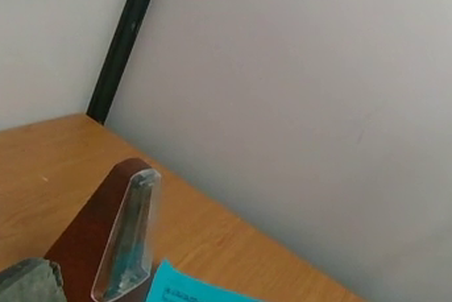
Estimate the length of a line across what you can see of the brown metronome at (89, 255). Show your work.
True size ~ 10.9 cm
Opposite edges: (48, 252), (152, 260)
Size in the image = sqrt((152 - 48)**2 + (260 - 252)**2) = 104 px
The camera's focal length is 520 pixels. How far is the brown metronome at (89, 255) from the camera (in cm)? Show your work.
Depth = focal length * true size / size in the image = 520 * 10.9 / 104 = 54.5 cm
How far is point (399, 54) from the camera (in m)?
0.808
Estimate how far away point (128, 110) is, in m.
1.014
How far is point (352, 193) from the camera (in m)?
0.867
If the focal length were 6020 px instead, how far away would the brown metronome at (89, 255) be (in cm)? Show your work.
Depth = focal length * true size / size in the image = 6020 * 10.9 / 104 = 630.9 cm
